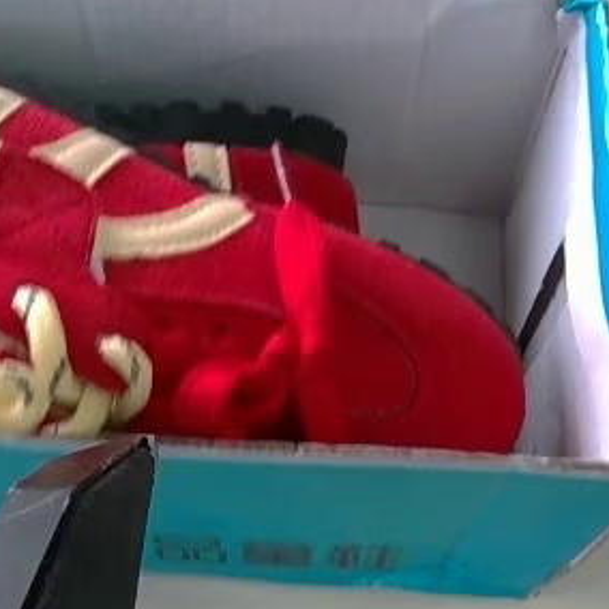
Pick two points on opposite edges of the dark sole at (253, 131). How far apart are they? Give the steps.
Physical size ≈ 6.8 cm
Edges: (95, 110), (346, 144)
Size in the image = √((346 − 95)² + (144 − 110)²) = 253 px
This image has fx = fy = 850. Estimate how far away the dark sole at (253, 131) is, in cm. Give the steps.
Depth = focal length × physical size ÷ size in the image = 850 × 6.8 ÷ 253 = 22.8 cm
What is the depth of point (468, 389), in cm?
17.6
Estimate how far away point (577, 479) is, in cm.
14.2
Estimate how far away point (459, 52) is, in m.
0.206
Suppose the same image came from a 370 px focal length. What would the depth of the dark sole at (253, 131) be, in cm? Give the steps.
Depth = focal length × physical size ÷ size in the image = 370 × 6.8 ÷ 253 = 9.9 cm
